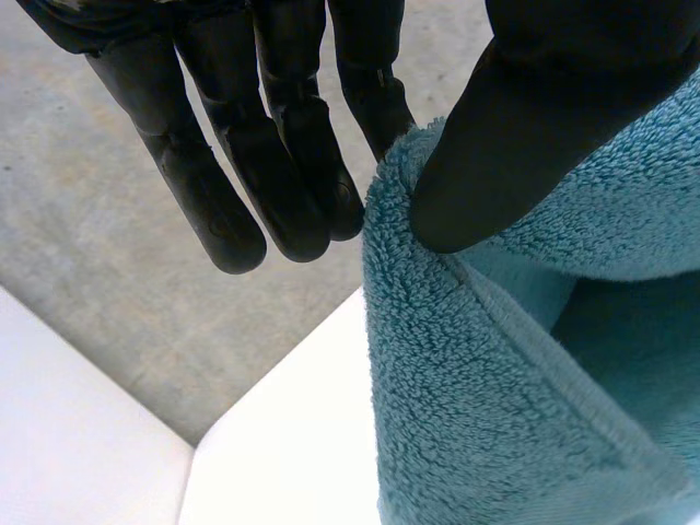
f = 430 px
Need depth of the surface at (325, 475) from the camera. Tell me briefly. Approximately 39.7cm.
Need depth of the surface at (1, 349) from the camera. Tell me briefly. Approximately 50.7cm.
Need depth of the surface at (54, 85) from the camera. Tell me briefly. Approximately 58.6cm.
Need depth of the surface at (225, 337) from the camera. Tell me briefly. Approximately 68.7cm.
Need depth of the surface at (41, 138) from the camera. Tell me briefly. Approximately 59.2cm.
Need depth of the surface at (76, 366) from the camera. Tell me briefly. Approximately 59.7cm.
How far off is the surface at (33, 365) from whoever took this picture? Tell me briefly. Estimated at 53.1cm.
